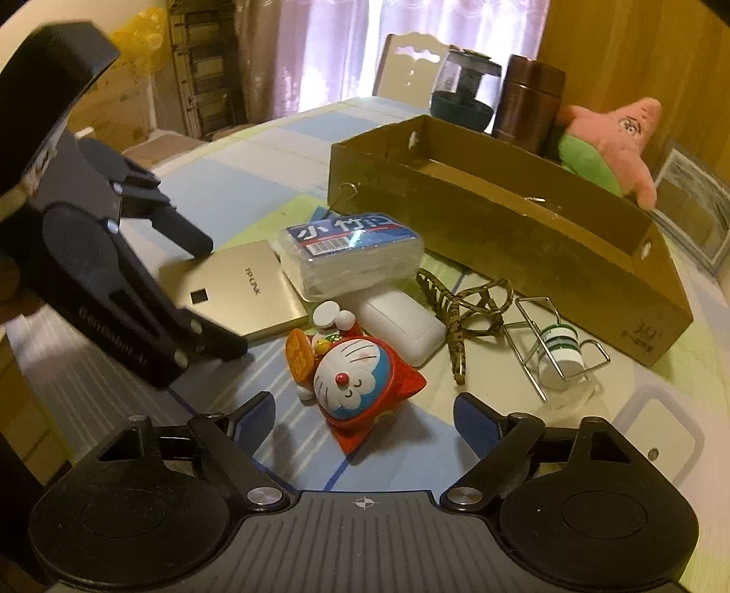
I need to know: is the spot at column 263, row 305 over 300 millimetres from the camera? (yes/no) no
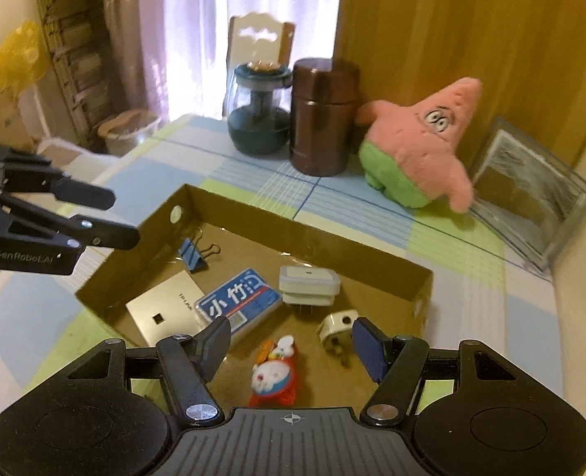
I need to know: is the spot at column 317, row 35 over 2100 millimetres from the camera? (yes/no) no
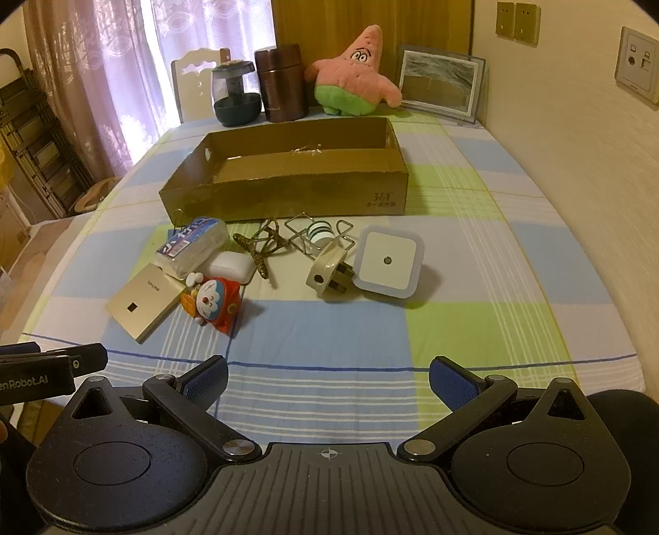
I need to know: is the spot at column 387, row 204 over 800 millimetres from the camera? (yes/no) no
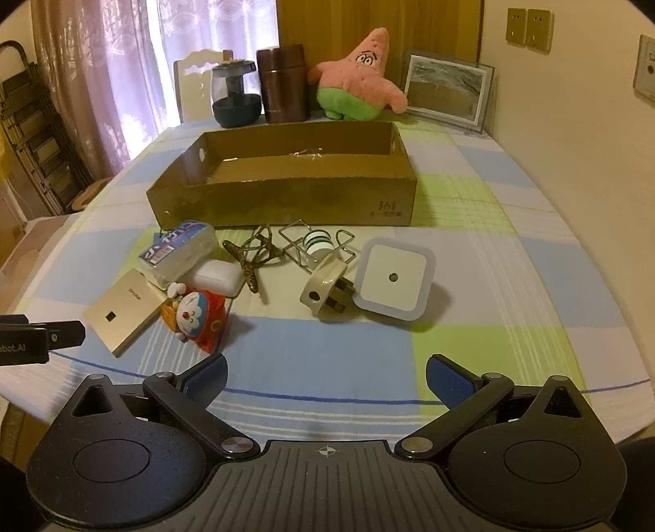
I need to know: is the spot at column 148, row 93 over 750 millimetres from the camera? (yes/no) yes
